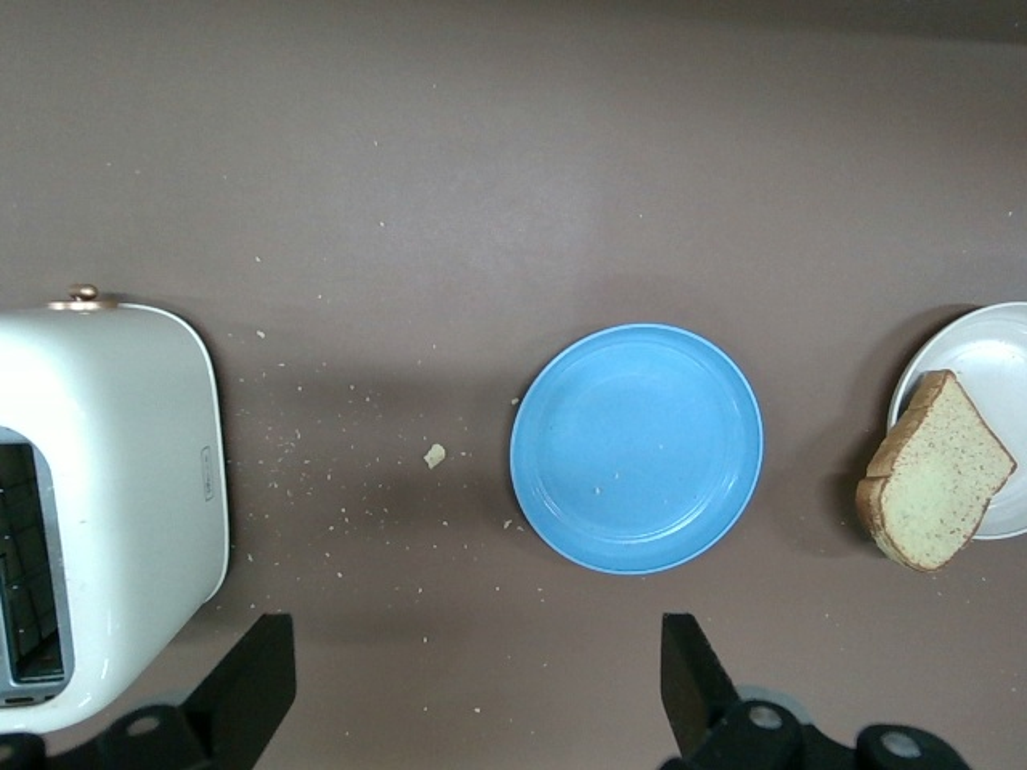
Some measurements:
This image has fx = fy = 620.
The width across the plate at (636, 441) works out to 20 cm.
The bread slice appears at a camera distance of 48 cm.
The real-world distance between the plate at (636, 441) and the toaster at (113, 456) is approximately 35 cm.
From the look of it, the toaster is 32 cm from the camera.
